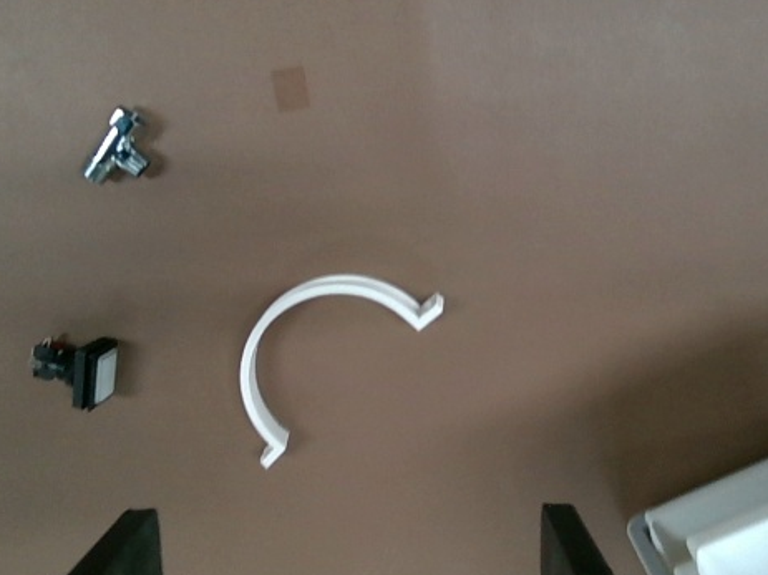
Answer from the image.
Q: In its own camera frame, must the tool tip rise or drop to point straight at the white curved strip located at <362, 285>?
A: up
